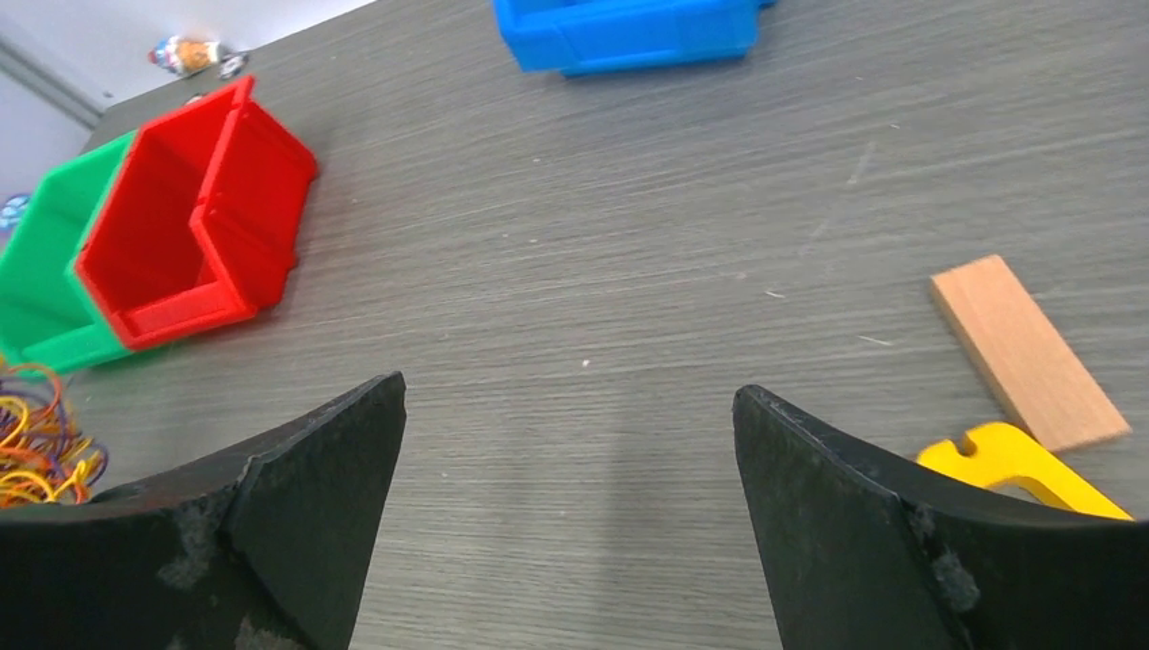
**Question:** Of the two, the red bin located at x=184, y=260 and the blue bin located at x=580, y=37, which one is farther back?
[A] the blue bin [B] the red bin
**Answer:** B

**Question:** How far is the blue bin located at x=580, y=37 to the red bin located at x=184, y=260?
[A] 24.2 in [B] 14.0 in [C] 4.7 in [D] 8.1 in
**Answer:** B

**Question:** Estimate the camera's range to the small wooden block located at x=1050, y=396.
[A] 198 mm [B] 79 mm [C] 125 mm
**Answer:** A

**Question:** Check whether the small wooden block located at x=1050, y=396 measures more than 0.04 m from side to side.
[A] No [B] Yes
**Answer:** A

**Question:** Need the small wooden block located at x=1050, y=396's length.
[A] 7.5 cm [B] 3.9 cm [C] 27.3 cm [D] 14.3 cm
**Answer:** A

